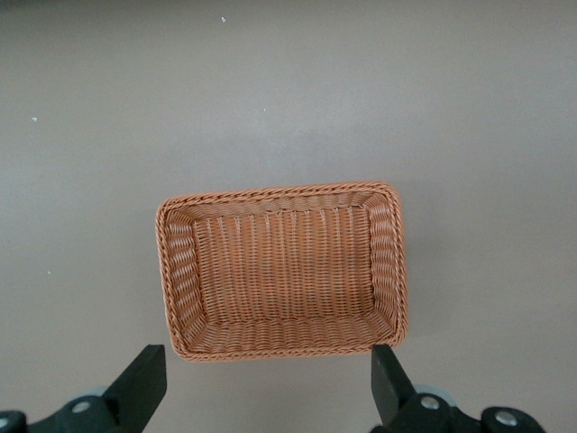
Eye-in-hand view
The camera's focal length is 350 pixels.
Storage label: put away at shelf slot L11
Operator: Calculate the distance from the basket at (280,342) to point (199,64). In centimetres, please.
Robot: 43.4cm
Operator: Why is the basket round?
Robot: It isn't; it's rectangular.
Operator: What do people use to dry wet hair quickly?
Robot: A hair dryer
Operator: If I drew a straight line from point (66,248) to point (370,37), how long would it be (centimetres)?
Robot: 58.0cm
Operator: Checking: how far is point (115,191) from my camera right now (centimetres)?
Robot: 55.1cm
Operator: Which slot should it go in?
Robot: It should go in shelf slot L11.
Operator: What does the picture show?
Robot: An empty, rectangular woven basket sits on a plain grey surface, with two dark gripper fingers at the bottom edge.
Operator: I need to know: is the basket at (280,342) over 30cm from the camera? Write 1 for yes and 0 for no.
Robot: 1
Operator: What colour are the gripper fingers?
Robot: Black
